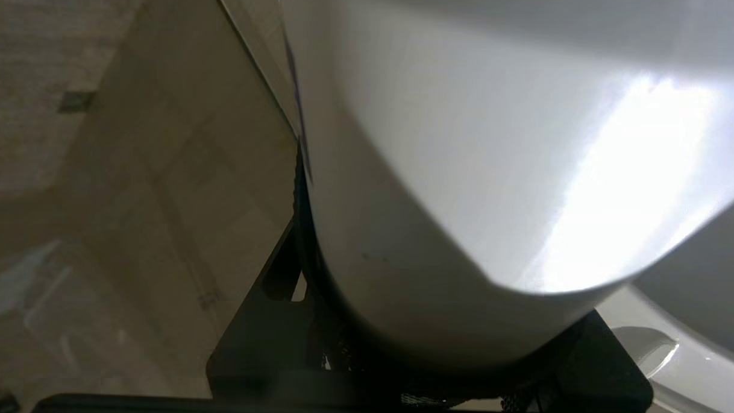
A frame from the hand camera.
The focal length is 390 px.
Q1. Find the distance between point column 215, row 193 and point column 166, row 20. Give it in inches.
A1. 14.2in

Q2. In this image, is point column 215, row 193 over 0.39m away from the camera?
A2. yep

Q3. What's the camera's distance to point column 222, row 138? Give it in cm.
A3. 80.1cm

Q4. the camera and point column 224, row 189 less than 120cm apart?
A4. yep

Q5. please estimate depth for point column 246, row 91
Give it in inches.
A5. 28.1in

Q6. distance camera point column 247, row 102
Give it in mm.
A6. 724mm

